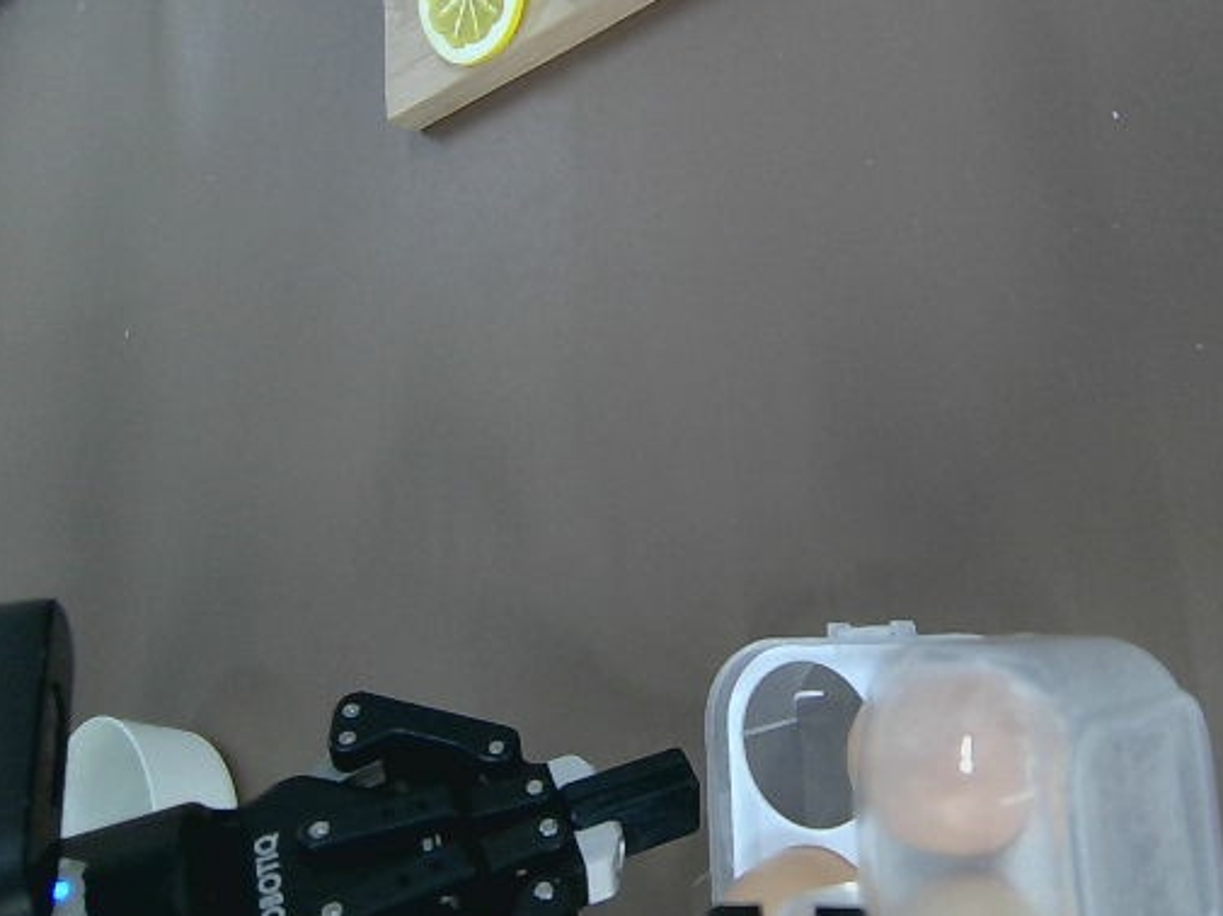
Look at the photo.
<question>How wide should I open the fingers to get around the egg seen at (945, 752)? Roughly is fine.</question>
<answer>Best guess: 0.04 m.</answer>
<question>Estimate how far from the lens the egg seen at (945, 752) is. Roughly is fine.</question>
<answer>Estimated at 0.25 m.</answer>
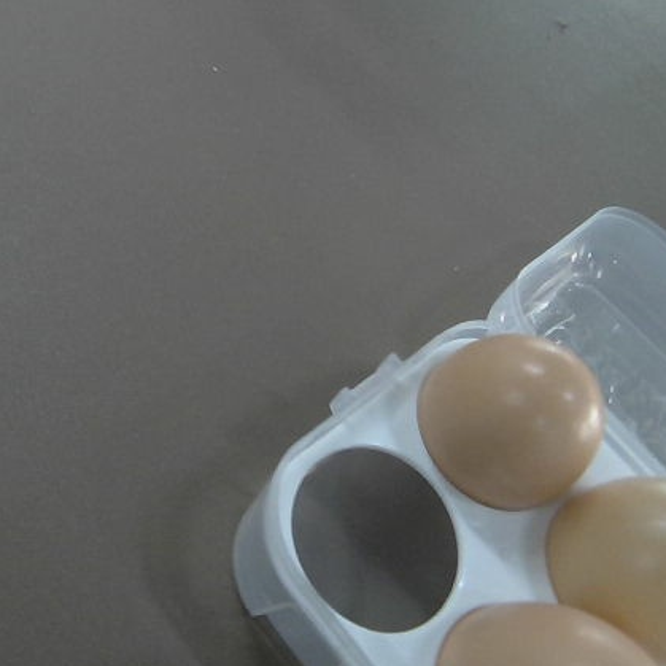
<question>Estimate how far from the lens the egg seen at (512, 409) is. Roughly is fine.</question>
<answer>Estimated at 0.17 m.</answer>
